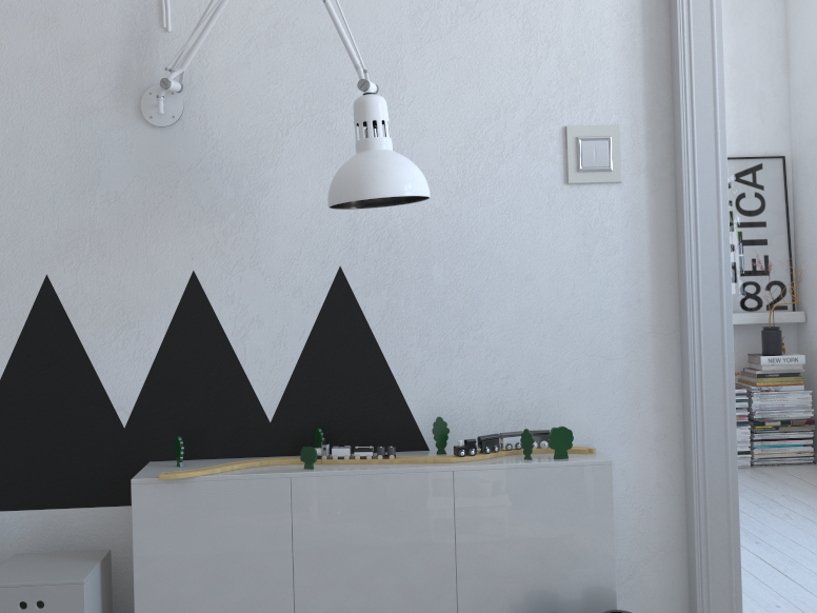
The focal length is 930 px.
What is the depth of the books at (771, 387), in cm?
485.1
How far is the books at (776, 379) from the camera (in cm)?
481.9
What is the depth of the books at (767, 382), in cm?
481.5
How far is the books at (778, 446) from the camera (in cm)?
480.2
